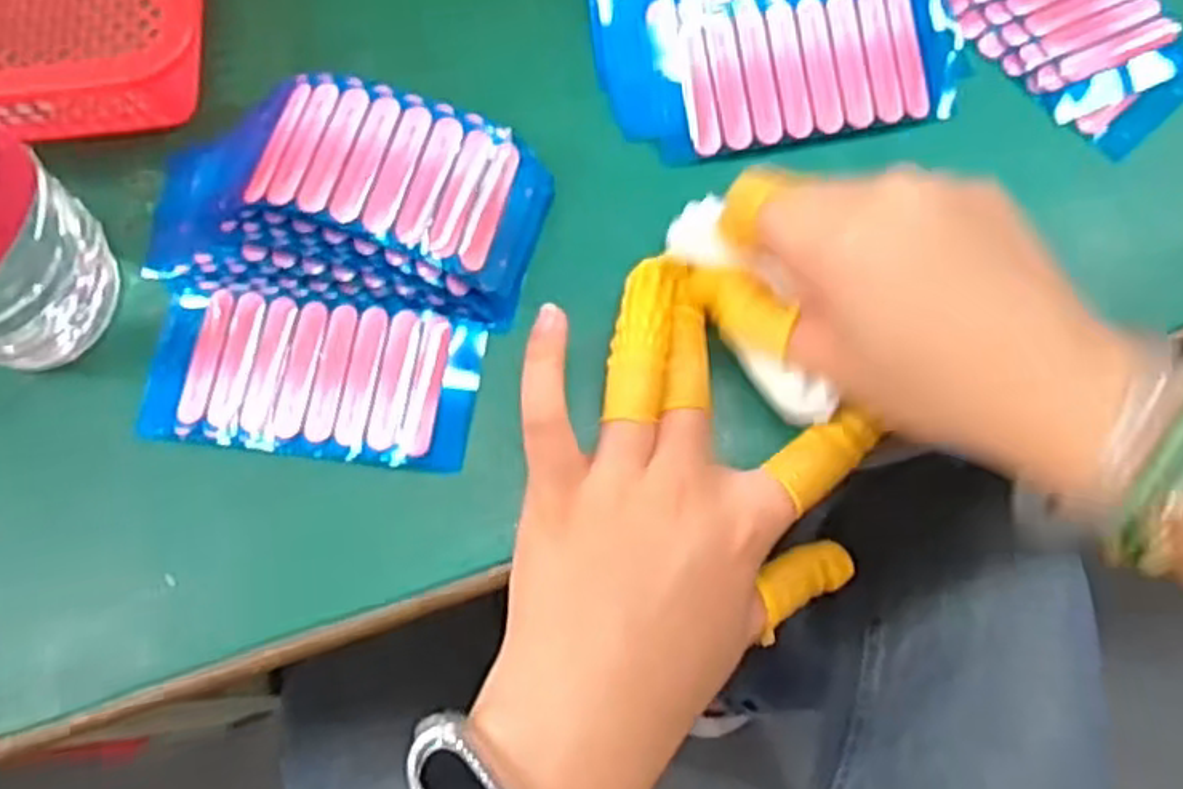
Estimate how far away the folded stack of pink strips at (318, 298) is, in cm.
35.1
